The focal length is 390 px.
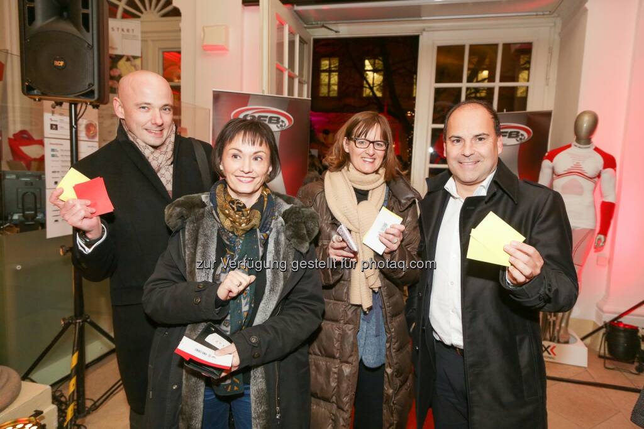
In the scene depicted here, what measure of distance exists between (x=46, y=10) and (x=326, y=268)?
182 centimetres

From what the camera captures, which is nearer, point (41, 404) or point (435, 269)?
point (435, 269)

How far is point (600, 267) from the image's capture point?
3883 millimetres

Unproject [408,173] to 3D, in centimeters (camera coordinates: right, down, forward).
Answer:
(134, -64, 601)

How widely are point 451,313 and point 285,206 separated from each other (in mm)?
755

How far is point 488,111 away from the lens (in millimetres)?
1447

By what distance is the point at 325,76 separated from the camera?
8.49m

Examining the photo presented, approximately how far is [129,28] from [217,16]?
0.85 metres

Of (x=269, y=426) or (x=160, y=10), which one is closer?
(x=269, y=426)

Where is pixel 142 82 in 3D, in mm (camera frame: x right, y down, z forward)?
(-768, -565, 1655)

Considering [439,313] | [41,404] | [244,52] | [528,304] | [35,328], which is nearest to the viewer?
[528,304]

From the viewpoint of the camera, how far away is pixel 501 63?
15.2ft

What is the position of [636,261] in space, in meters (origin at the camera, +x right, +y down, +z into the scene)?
(3.01, 0.45, 3.71)

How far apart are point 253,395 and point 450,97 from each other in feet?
14.9

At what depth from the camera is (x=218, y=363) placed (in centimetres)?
112

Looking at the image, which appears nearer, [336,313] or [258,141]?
[258,141]

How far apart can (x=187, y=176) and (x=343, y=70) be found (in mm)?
6931

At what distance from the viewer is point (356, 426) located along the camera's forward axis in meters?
1.88

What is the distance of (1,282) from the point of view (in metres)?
2.57

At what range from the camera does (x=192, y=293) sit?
4.04 feet

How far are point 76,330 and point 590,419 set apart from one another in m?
3.45

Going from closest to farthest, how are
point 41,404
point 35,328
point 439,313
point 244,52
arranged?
point 439,313, point 41,404, point 35,328, point 244,52

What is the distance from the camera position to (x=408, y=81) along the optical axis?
310 inches
